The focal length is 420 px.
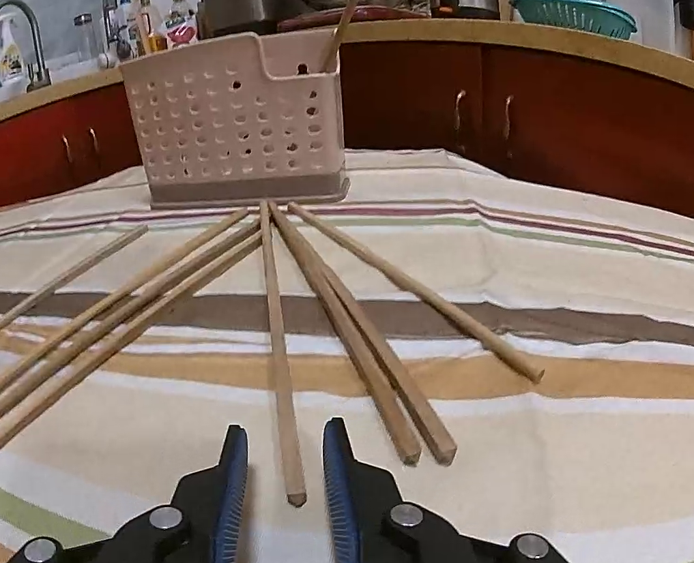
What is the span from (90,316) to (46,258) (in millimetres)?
143

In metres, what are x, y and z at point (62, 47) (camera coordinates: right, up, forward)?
(-1.017, 0.952, 1.142)

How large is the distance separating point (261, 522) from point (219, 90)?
0.30m

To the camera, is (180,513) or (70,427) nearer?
(180,513)

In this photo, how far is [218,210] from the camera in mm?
344

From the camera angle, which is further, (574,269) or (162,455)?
(574,269)

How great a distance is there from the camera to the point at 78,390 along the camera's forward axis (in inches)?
6.23

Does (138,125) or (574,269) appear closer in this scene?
(574,269)

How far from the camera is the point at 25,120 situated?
2.075 feet

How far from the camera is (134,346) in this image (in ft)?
0.61

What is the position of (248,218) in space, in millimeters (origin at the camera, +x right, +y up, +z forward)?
(-75, 50, 319)

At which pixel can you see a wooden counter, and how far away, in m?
(587, 45), 0.448 m

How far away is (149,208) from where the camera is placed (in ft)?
1.21

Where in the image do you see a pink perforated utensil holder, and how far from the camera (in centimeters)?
(239, 126), 31.3 centimeters

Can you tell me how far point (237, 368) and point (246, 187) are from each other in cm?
21.1

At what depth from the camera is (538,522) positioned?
4.11 inches

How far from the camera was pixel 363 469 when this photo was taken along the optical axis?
91 millimetres

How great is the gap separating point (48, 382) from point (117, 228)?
20.1cm

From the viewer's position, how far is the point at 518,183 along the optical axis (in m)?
0.38
